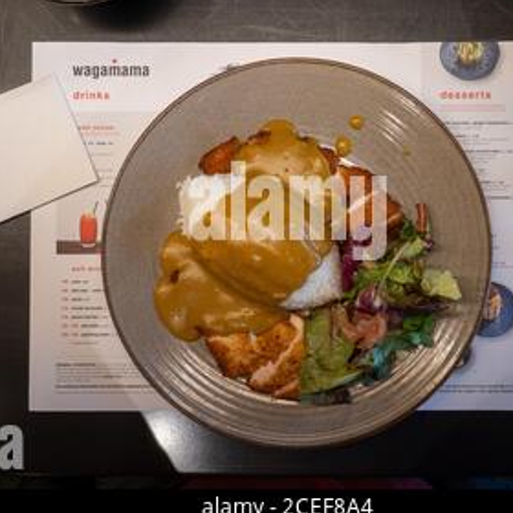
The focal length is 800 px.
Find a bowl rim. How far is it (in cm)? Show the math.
Position in the image: (438, 376)
Edge pixels: (284, 449), (310, 57)
Size in the image = √((310 − 284)² + (449 − 57)²) = 393 px
Physical size ≈ 29.5 cm
Distance from the camera = focal length × physical size / size in the image = 800 × 29.5 / 393 = 60.1 cm
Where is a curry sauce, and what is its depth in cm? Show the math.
Position in the image: (242, 262)
Edge pixels: (191, 339), (310, 140)
Size in the image = √((310 − 191)² + (339 − 140)²) = 232 px
Physical size ≈ 17.6 cm
Distance from the camera = focal length × physical size / size in the image = 800 × 17.6 / 232 = 60.7 cm
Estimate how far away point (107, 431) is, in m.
0.635
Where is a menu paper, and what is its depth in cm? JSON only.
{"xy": [425, 72], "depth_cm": 63.9}
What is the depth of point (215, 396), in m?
0.607
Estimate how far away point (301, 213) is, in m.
0.591
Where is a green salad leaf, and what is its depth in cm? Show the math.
Position in the image: (325, 356)
Edge pixels: (321, 308), (328, 389)
Size in the image = √((328 − 321)² + (389 − 308)²) = 81 px
Physical size ≈ 6.1 cm
Distance from the camera = focal length × physical size / size in the image = 800 × 6.1 / 81 = 60.2 cm
